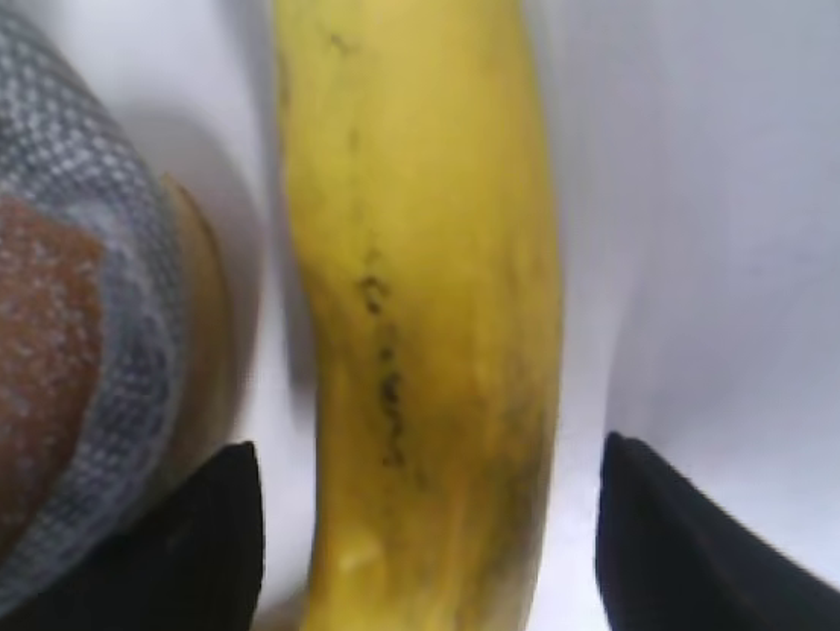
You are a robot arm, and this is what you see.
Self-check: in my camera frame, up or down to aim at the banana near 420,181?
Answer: Up
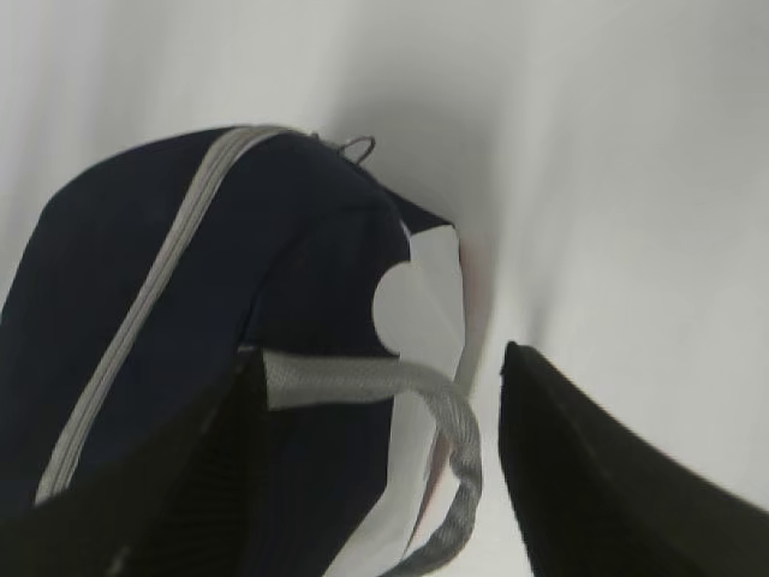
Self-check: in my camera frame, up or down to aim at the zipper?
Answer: Up
